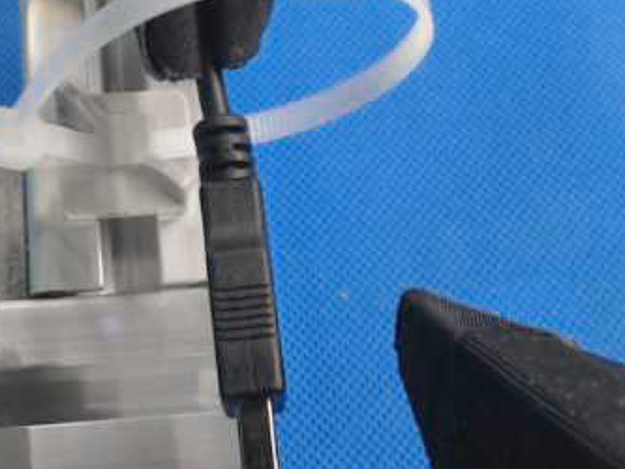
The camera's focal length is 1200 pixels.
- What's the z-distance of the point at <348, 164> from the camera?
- Estimated at 0.21 m.
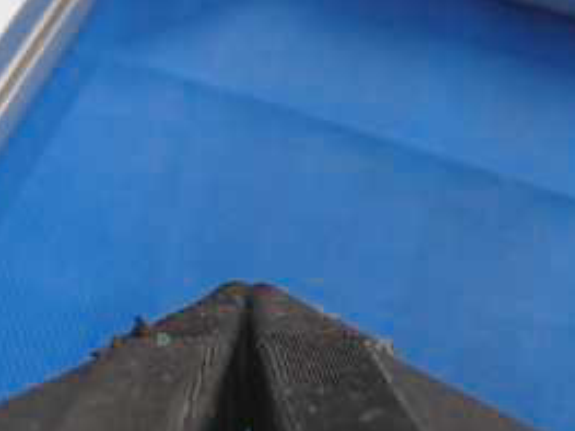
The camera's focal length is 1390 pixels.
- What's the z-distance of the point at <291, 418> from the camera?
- Estimated at 0.10 m.
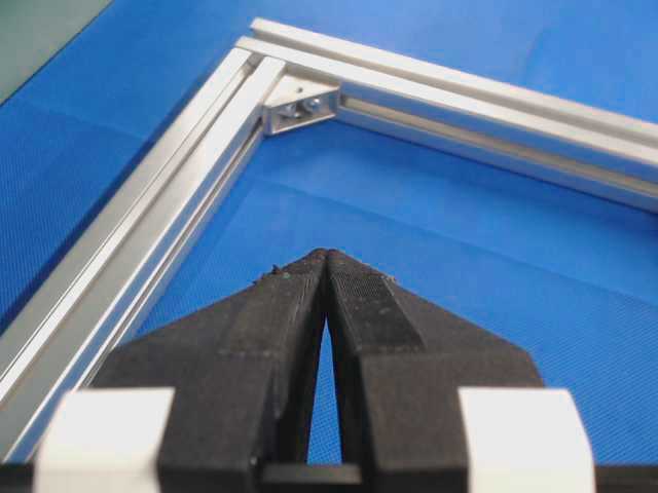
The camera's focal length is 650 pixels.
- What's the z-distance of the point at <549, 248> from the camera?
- Estimated at 0.28 m.
